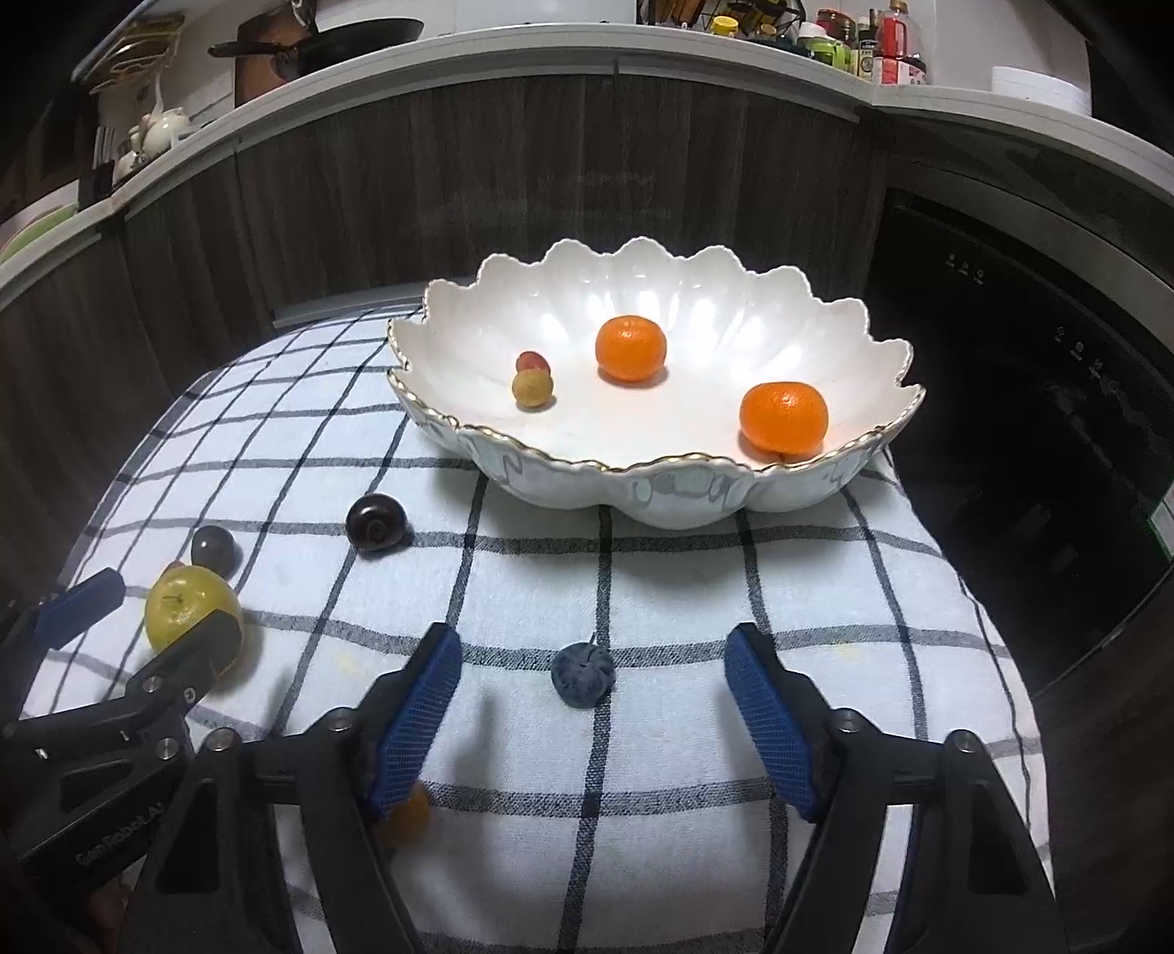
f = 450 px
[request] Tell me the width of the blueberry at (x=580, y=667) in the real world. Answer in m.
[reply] 0.021 metres.
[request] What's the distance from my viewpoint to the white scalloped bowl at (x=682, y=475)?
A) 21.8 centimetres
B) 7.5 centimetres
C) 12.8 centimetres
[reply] C
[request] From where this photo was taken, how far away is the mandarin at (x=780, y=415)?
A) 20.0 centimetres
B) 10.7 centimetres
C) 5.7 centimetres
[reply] A
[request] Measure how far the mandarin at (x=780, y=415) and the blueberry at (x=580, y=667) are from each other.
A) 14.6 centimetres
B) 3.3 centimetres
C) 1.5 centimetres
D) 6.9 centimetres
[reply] A
